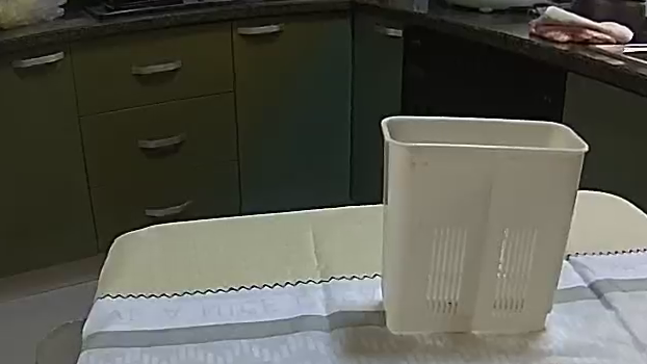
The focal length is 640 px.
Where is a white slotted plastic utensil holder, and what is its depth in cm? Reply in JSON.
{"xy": [479, 196], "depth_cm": 43.1}
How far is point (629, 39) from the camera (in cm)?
125.3
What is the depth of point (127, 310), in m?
0.53
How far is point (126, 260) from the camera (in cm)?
60.6
